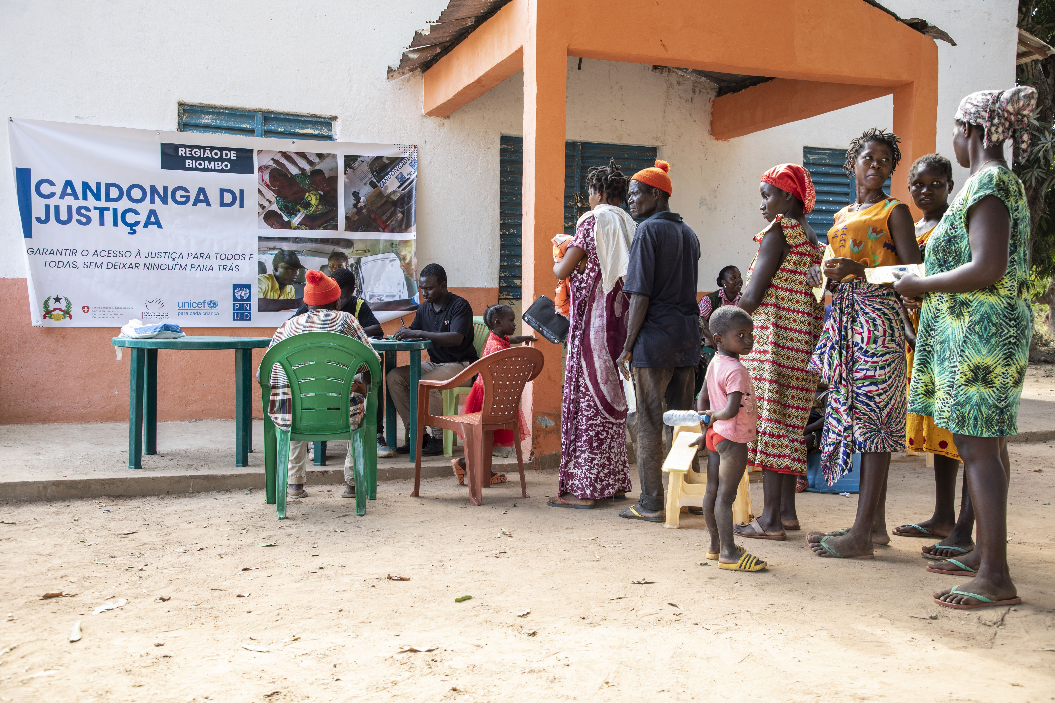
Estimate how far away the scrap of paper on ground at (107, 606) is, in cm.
302.3
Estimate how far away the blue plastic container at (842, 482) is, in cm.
535.5
